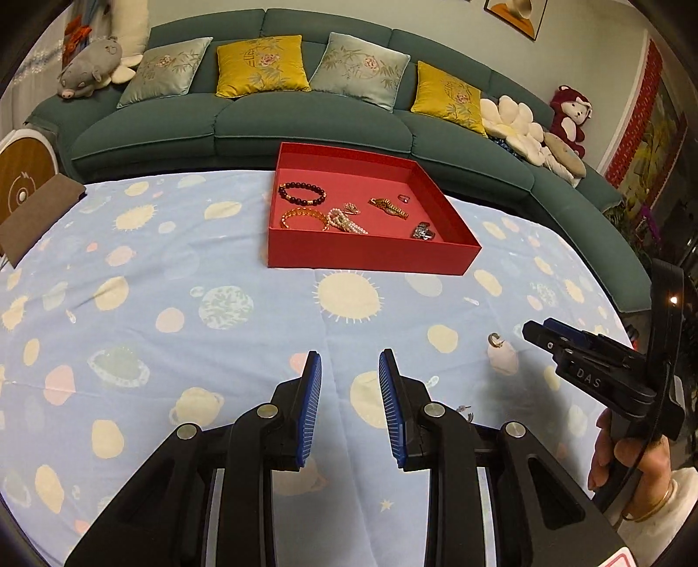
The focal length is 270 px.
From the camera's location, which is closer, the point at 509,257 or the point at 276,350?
the point at 276,350

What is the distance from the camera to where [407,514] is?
0.142 metres

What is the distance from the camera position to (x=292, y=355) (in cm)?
21.0

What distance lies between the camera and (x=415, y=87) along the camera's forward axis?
107.4 cm

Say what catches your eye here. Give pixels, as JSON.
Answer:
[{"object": "gold watch band", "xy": [388, 207]}, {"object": "dark bead bracelet", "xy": [302, 193]}, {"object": "amber bracelet", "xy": [304, 217]}]

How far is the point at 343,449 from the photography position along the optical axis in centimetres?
16.9

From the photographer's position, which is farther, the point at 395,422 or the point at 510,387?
the point at 510,387

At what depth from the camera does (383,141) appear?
2.738 ft

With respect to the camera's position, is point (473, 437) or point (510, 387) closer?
point (473, 437)

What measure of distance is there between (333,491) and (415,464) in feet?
0.398

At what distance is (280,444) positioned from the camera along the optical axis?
0.069 meters

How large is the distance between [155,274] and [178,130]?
2.556ft

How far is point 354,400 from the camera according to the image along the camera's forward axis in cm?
19.6

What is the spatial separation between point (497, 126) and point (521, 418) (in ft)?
5.026

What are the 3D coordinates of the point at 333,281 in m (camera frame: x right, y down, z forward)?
(-0.017, -0.012, 0.272)

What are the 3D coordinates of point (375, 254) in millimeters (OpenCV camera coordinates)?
(26, -40, 274)

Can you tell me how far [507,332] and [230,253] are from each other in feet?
1.064

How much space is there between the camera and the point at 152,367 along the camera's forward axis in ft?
0.557
